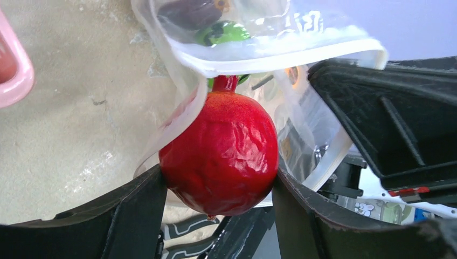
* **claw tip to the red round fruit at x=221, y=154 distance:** 4.1 cm
